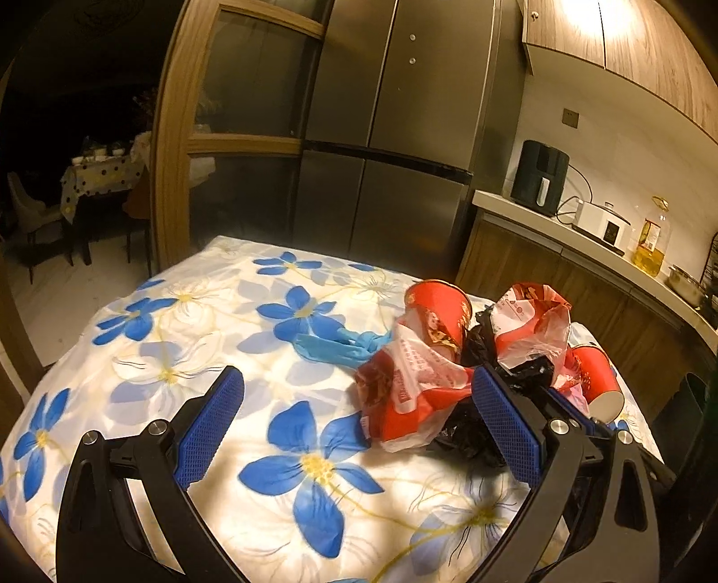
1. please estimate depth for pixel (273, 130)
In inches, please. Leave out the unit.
40.2
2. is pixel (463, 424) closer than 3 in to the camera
No.
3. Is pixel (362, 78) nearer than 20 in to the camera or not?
No.
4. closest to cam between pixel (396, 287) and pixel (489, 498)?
pixel (489, 498)
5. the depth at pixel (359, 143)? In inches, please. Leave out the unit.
34.2
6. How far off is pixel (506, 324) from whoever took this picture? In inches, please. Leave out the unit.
9.2
